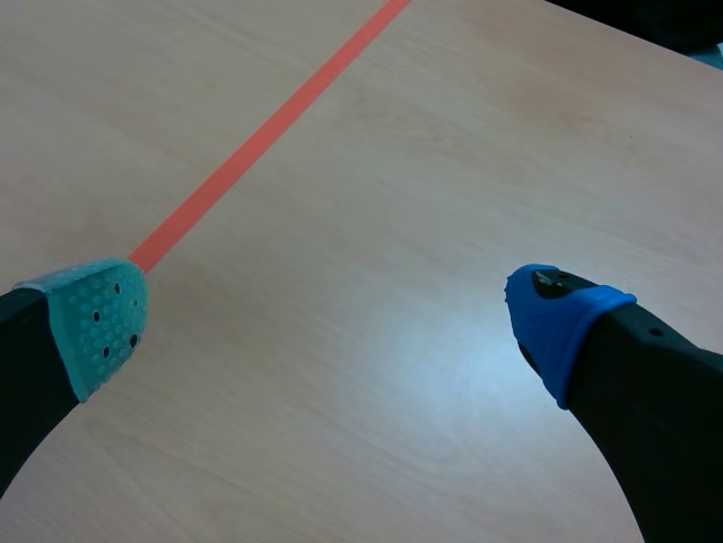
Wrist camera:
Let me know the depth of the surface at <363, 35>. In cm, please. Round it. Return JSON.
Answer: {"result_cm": 46}
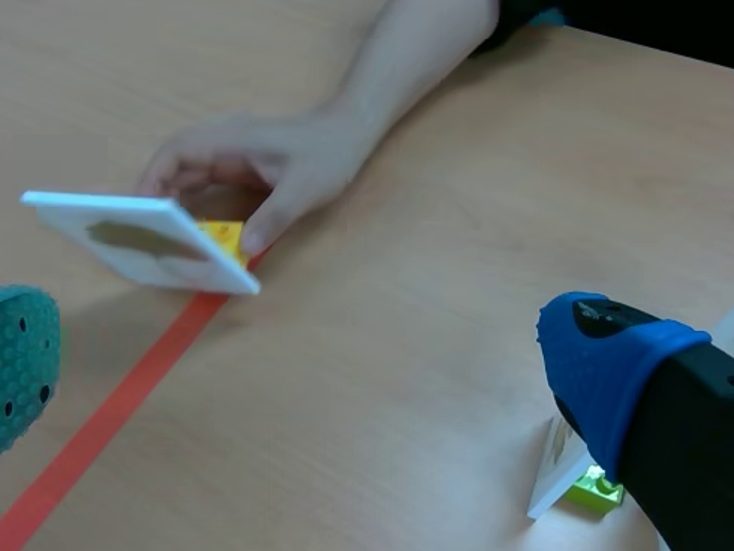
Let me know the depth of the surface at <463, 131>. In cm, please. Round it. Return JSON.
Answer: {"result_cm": 49}
